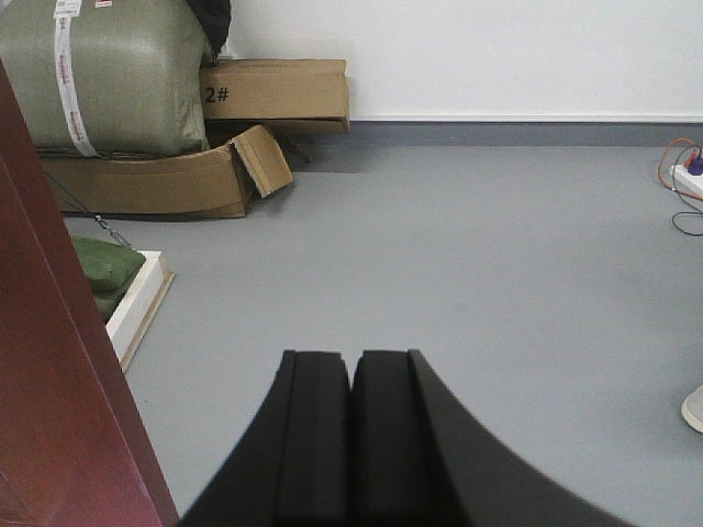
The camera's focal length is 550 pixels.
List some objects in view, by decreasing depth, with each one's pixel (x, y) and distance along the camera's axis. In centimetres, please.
1. brown cardboard box: [299, 96], 185.8 cm
2. brown cardboard box: [220, 181], 173.6 cm
3. large green wrapped package: [89, 78], 157.3 cm
4. green fabric bag: [109, 268], 136.4 cm
5. dark red panel: [76, 449], 56.9 cm

